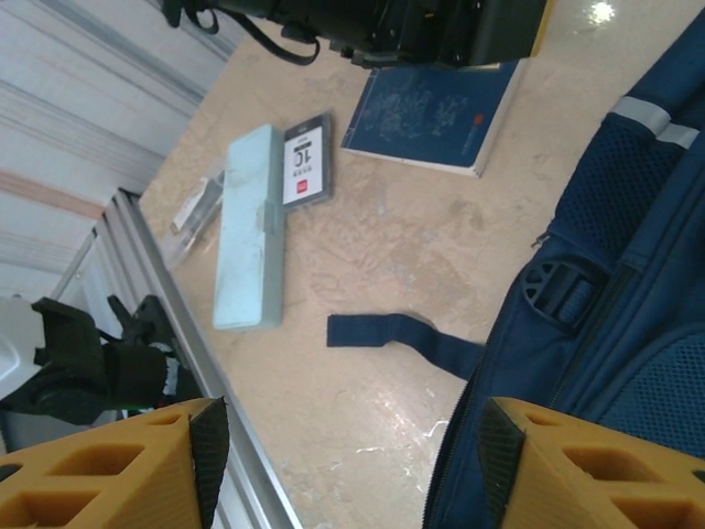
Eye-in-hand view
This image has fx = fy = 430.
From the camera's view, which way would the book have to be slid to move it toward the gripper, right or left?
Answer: left
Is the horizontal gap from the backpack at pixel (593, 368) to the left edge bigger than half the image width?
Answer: yes
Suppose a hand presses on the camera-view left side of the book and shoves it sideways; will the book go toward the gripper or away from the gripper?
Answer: away from the gripper
